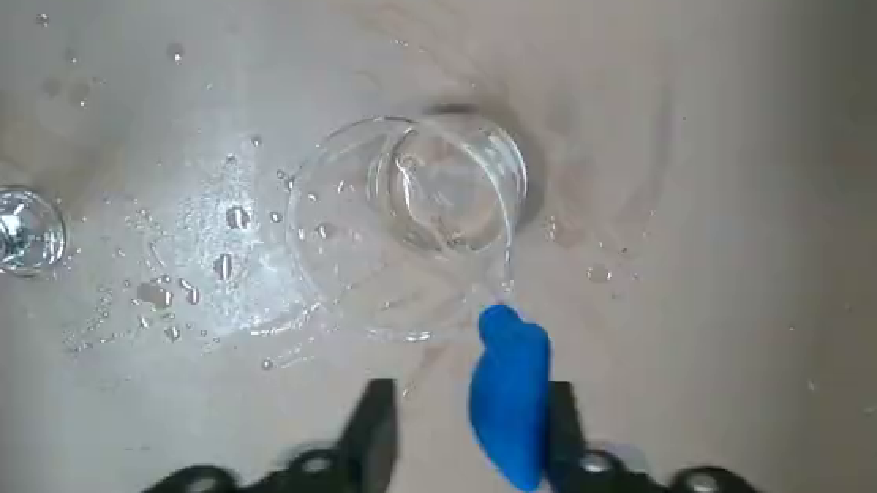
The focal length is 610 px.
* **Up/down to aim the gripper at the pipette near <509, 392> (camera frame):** up
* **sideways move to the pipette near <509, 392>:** 0.9 centimeters to the right
